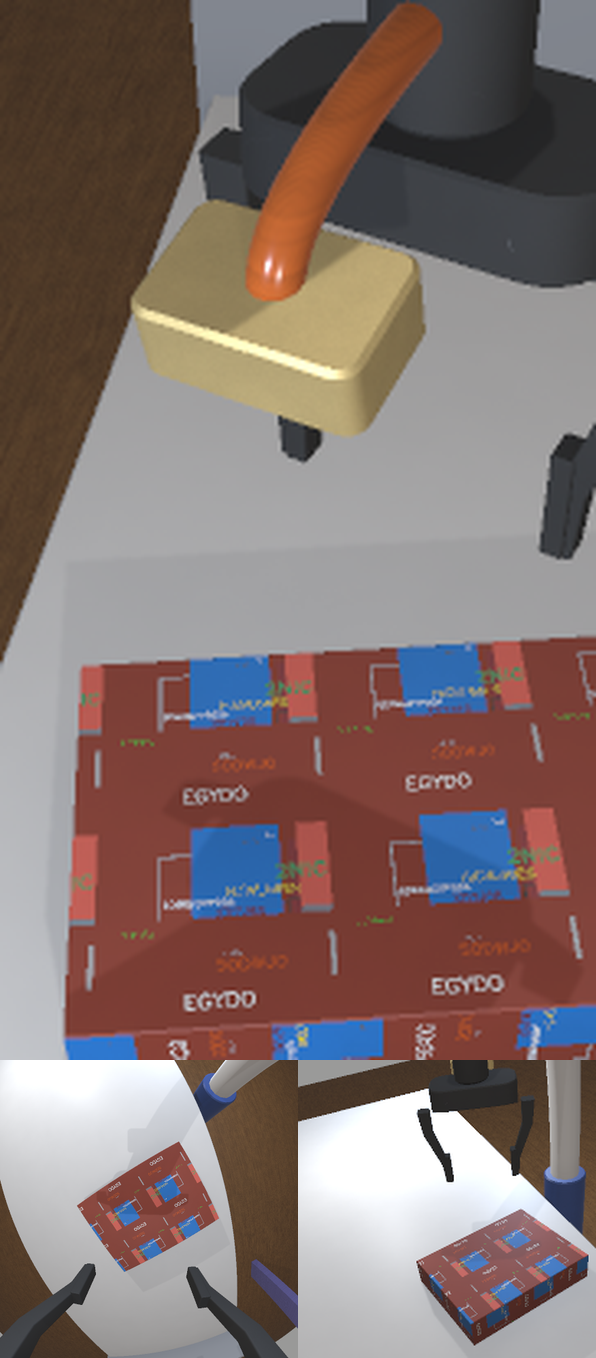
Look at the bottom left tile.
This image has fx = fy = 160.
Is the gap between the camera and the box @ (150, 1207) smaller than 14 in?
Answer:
Yes
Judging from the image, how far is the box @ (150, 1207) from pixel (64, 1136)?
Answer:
About 10.0 in apart.
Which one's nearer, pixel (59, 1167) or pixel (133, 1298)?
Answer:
Pretty sure it's pixel (59, 1167).
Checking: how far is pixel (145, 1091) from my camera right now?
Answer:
Close to 11.2 in.
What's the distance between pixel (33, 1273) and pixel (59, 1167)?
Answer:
Roughly 66.1 in.
